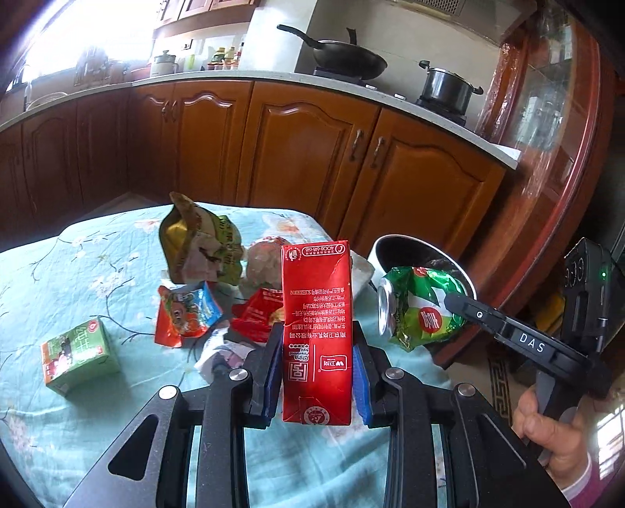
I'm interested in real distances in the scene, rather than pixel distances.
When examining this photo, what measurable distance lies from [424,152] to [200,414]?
804 mm

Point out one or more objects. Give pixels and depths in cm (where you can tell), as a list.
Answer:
- green box (78, 356)
- worktop (98, 422)
- upright red carton (316, 336): 10.0 cm

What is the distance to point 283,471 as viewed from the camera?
0.467 ft

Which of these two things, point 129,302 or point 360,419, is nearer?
point 360,419

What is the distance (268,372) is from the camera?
0.079 meters

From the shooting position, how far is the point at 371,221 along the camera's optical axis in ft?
2.769

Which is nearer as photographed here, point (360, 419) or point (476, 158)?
point (360, 419)

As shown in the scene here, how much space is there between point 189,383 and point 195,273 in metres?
0.105

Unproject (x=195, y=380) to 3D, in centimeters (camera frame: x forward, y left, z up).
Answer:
(18.6, 11.3, -10.4)

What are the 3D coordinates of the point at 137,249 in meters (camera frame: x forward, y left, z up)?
(0.289, 0.270, 0.028)

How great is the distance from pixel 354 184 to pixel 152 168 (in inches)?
41.89

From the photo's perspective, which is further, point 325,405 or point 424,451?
point 325,405

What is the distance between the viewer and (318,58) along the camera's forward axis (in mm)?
710

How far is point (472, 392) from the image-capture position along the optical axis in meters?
0.061

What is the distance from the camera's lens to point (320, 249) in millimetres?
108

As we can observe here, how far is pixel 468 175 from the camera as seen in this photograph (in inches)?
24.97

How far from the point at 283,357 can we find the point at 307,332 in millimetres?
16

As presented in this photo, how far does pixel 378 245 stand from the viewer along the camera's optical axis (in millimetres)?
408
